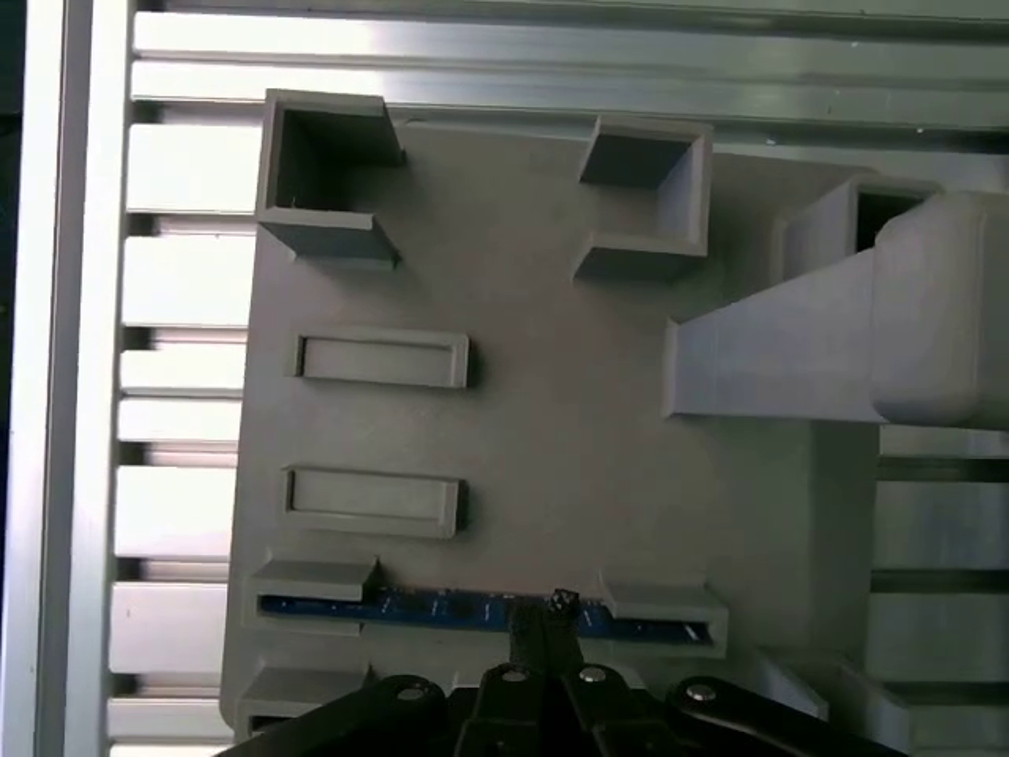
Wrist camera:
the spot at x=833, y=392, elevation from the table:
12 centimetres
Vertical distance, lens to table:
22 centimetres
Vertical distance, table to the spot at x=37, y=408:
0 centimetres
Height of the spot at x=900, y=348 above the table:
14 centimetres
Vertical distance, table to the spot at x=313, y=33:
0 centimetres
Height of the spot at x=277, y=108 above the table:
4 centimetres
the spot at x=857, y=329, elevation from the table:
12 centimetres
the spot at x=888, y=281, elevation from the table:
13 centimetres
